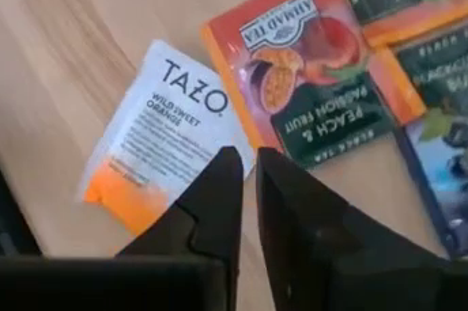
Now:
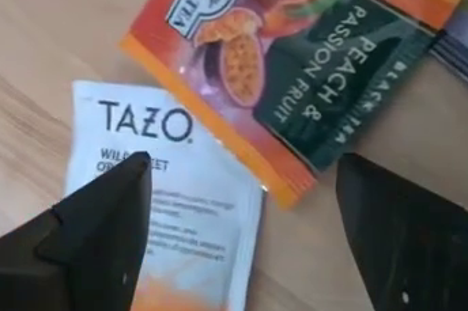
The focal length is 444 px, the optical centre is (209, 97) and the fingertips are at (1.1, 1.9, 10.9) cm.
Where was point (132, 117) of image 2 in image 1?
[186, 81]
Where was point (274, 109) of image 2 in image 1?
[285, 122]
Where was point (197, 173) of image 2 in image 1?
[216, 137]
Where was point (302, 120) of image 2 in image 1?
[299, 137]
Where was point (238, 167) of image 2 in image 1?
[246, 147]
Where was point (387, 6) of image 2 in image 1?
[380, 95]
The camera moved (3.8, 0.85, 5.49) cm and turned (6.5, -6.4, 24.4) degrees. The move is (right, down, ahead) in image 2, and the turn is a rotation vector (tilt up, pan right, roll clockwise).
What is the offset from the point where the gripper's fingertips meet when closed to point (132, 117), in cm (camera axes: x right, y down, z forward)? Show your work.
Same point in image 1: (186, 81)
Lens distortion: small
Corrected for the turn = (186, 81) rotated by (-6.5, 6.4, -24.4) degrees = (240, 131)
Shift in x = 240 - 132 = 108 px
Pixels from centre = 240 - 209 = 31 px
Depth = (focal length * move right - pixels from centre * move ahead) / shift = (444 * 3.8 - 31 * 5.49) / 108 = (1687.2 - 170.19) / 108 = 1517.01 / 108 = 14.0 cm
Right of the camera = (x - centre x) * depth / focal length = (132 - 209) * 14.0 / 444 = -2.4 cm
Down from the camera = (y - centre y) * depth / focal length = (117 - 97) * 14.0 / 444 = 0.6 cm
Offset = (right, down, depth) - fingertips = (-2.4, 0.6, 14.0) - (1.1, 1.9, 10.9) = (-3.5, -1.3, 3.1) cm
Between the fingers? no
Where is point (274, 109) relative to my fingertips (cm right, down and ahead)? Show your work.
Same point in image 1: (285, 122)
Lens distortion: small
Corrected for the turn = (285, 122) rotated by (-6.5, 6.4, -24.4) degrees = (351, 127)
Shift in x = 351 - 274 = 77 px
Pixels from centre = 351 - 209 = 142 px
Depth = (focal length * move right - pixels from centre * move ahead) / shift = (444 * 3.8 - 142 * 5.49) / 77 = (1687.2 - 779.58) / 77 = 907.62 / 77 = 11.8 cm
Right of the camera = (x - centre x) * depth / focal length = (274 - 209) * 11.8 / 444 = 1.7 cm
Down from the camera = (y - centre y) * depth / focal length = (109 - 97) * 11.8 / 444 = 0.3 cm
Offset = (right, down, depth) - fingertips = (1.7, 0.3, 11.8) - (1.1, 1.9, 10.9) = (0.6, -1.6, 0.9) cm
Between the fingers? maybe
